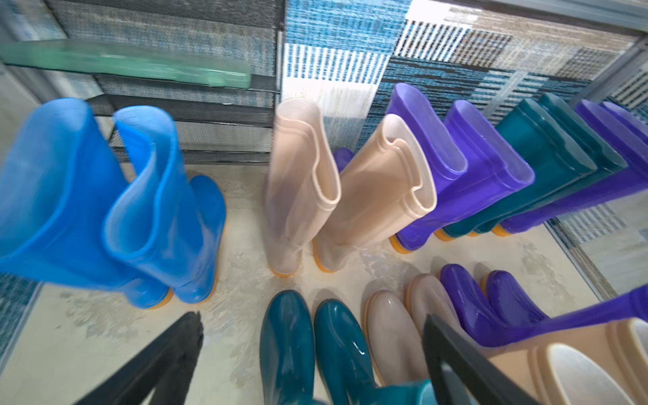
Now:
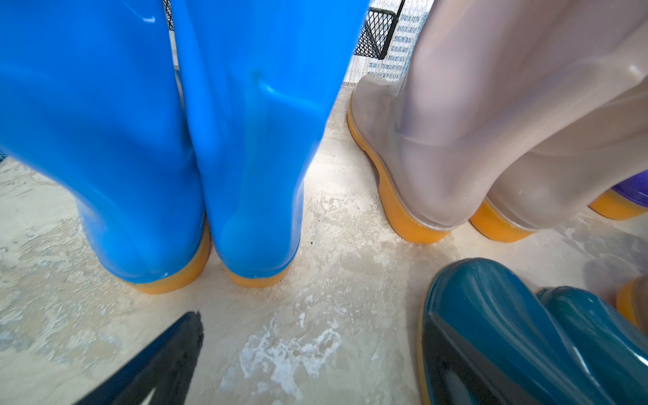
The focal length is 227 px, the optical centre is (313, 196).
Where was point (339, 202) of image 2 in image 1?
[245, 254]
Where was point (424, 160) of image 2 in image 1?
[271, 246]
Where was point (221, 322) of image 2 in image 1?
hidden
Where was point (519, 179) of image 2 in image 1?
[323, 248]
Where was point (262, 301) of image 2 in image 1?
[198, 310]
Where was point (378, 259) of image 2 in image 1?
[259, 286]
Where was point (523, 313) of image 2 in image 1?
[291, 314]
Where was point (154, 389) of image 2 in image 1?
on the gripper
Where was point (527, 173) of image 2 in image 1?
[324, 247]
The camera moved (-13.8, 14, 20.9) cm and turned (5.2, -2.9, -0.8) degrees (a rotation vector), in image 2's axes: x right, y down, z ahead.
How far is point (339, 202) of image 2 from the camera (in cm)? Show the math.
Same point in image 1: (245, 254)
Lens distortion: small
Without the rotation = (245, 254) rotated by (-5.2, 2.9, 0.8) degrees = (255, 275)
Shift in x = 255 - 339 = -84 px
Pixels from centre = 255 - 313 = -58 px
Depth = (focal length * move right - pixels from centre * move ahead) / shift = (227 * (-13.8) - (-58) * 20.9) / (-84) = (-3132.6 - (-1212.2)) / (-84) = -1920.4 / (-84) = 22.9 cm
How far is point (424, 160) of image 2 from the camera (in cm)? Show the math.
Same point in image 1: (271, 246)
Lens distortion: small
Without the rotation = (271, 246) rotated by (-5.2, 2.9, 0.8) degrees = (281, 267)
Shift in x = 281 - 424 = -143 px
Pixels from centre = 281 - 313 = -32 px
Depth = (focal length * move right - pixels from centre * move ahead) / shift = (227 * (-13.8) - (-32) * 20.9) / (-143) = (-3132.6 - (-668.8)) / (-143) = -2463.8 / (-143) = 17.2 cm
